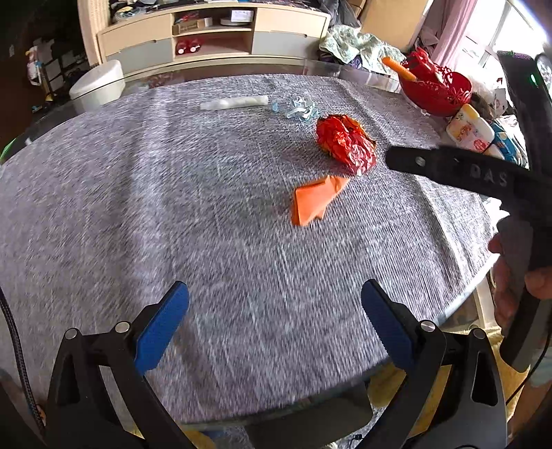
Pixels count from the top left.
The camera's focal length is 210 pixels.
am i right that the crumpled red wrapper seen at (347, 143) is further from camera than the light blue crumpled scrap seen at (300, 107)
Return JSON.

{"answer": false}

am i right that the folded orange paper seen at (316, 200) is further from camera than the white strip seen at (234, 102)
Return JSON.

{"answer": false}

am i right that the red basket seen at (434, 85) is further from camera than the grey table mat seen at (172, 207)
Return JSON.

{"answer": true}

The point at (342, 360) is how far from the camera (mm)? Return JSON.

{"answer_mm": 126}

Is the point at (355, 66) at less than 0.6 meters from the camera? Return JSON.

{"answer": false}

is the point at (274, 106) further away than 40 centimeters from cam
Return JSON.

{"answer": false}

